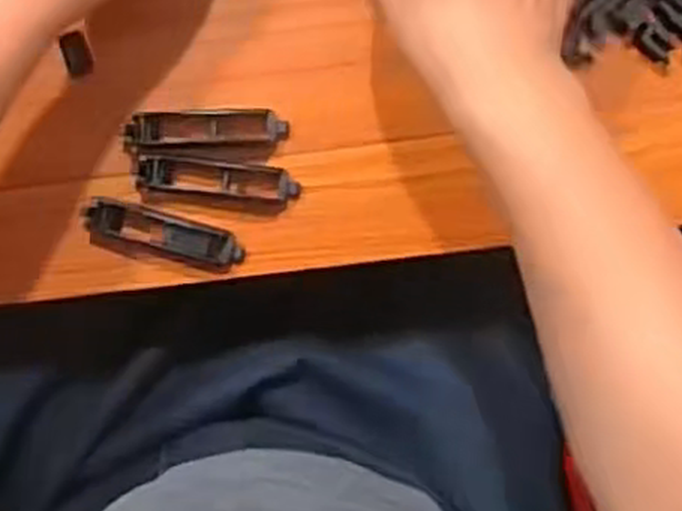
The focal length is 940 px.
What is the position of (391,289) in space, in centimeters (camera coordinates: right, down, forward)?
(2.5, 2.0, 55.9)

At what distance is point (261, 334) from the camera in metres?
0.56

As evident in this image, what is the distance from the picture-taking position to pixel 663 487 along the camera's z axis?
362 mm

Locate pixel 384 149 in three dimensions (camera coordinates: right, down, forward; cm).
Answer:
(1.7, -5.1, 45.4)

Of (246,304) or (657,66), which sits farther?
(246,304)

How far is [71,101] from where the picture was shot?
0.43 m

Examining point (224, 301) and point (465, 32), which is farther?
point (224, 301)

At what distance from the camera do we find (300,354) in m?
0.55

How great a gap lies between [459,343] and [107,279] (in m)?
0.21

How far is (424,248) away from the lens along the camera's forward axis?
46.2 cm

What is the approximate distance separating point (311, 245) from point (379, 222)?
3.4 centimetres

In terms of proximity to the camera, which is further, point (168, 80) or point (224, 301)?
point (224, 301)

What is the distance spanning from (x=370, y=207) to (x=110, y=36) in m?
0.15

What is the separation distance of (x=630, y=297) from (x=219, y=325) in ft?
0.86

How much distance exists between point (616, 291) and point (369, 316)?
21.6 centimetres

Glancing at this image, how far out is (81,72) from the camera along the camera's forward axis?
430 millimetres

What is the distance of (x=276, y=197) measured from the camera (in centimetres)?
44.4

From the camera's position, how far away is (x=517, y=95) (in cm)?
36.3

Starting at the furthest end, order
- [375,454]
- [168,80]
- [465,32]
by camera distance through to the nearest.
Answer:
[375,454], [168,80], [465,32]

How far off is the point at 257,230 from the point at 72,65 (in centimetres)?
11.8

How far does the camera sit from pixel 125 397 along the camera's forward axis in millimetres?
504

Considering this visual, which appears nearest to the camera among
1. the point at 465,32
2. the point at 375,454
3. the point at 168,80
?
the point at 465,32

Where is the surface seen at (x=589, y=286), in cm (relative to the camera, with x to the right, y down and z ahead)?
(8.6, 1.1, 36.4)
